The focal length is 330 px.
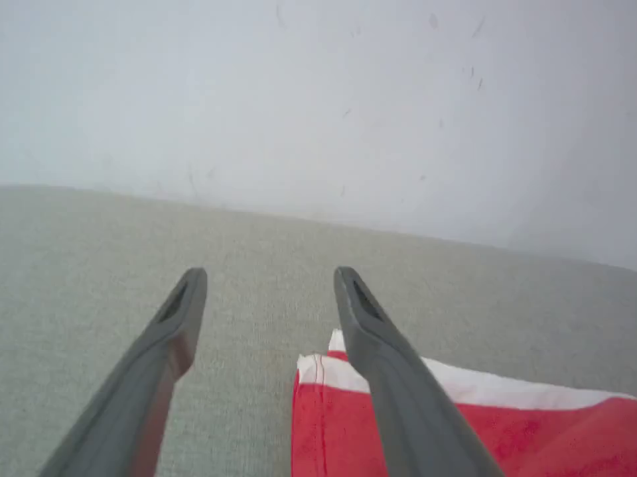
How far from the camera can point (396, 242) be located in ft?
1.447

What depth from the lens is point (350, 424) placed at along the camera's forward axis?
0.664 feet

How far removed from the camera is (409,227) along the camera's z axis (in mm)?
630

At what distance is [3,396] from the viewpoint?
17.1 centimetres

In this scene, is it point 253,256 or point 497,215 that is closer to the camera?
point 253,256

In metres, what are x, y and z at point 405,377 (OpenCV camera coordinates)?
(0.018, 0.029, 0.069)

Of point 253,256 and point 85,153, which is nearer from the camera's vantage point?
point 253,256

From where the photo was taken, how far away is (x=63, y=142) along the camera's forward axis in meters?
0.506

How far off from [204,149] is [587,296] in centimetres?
57.6

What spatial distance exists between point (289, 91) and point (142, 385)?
19.54 inches

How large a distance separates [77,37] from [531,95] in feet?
2.186

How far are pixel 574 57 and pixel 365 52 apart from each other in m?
0.297

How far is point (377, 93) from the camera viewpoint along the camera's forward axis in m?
0.500

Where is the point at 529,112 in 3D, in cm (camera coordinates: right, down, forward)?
(32.1, -19.3, 52.7)

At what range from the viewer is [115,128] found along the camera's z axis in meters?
0.501

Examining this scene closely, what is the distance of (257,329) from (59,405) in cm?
13.9

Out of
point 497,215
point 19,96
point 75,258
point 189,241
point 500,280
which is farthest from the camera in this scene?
point 497,215

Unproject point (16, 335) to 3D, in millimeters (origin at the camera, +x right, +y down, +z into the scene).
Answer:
(-218, 70, 205)

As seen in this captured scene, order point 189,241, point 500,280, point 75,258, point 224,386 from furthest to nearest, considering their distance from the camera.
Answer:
point 500,280, point 189,241, point 75,258, point 224,386

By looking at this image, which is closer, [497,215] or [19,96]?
[19,96]

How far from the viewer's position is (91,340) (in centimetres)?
21.5

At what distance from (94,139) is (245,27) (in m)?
0.306

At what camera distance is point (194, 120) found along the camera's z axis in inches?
19.81
